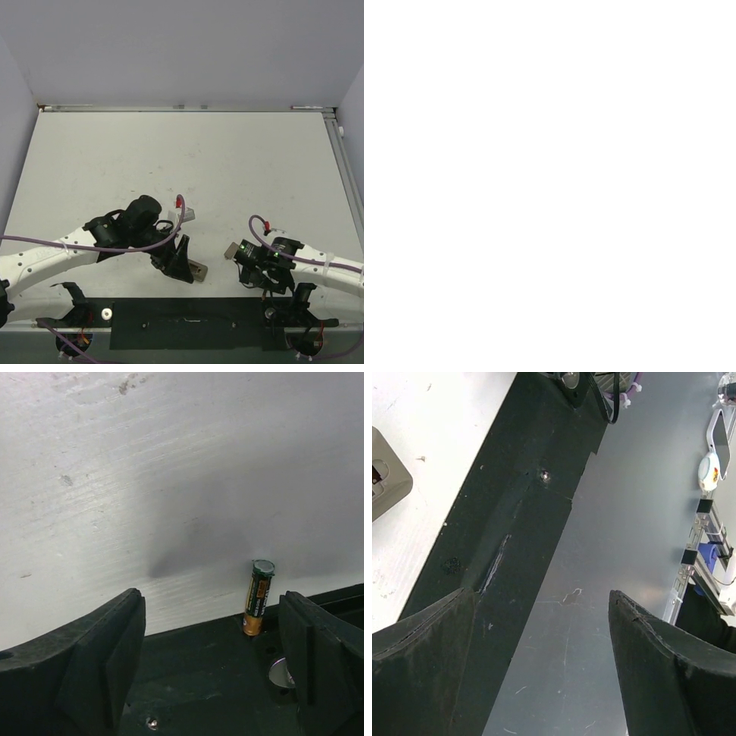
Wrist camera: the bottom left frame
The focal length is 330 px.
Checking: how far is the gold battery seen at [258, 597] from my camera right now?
15.7 centimetres.
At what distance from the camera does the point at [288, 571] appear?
15.7 centimetres.
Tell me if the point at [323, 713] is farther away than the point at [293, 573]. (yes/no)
No.
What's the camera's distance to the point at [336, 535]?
14.4 centimetres.
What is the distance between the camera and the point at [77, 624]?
10.0 centimetres.
